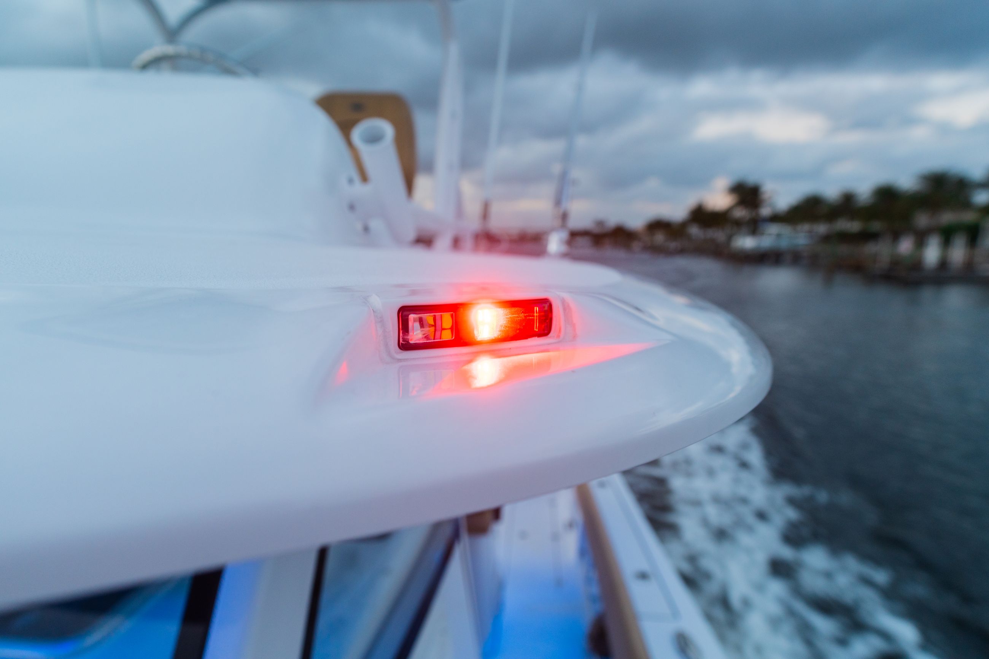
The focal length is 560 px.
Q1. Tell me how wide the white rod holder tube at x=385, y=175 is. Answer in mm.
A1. About 58 millimeters, judging by the image.

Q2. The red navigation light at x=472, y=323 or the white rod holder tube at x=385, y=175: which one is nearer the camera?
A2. The red navigation light.

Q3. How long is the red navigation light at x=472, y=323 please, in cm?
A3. Estimated 11.8 centimeters.

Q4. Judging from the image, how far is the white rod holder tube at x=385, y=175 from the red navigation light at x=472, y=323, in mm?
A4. Straight line: 607 millimeters.

